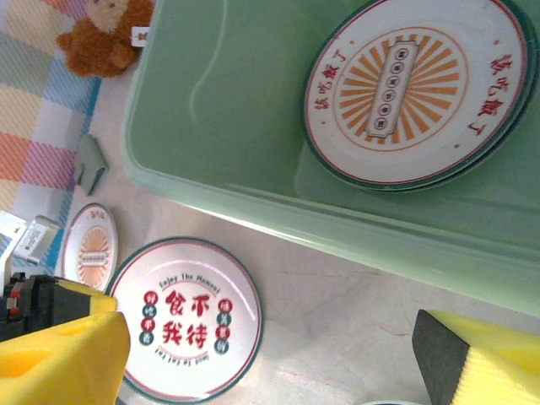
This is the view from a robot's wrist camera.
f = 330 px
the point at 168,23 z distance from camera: 23.0 cm
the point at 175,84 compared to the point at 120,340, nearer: The point at 120,340
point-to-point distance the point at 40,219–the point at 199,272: 17.0 cm
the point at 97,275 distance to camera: 56.3 cm
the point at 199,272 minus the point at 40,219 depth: 7.4 cm
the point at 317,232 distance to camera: 12.8 cm
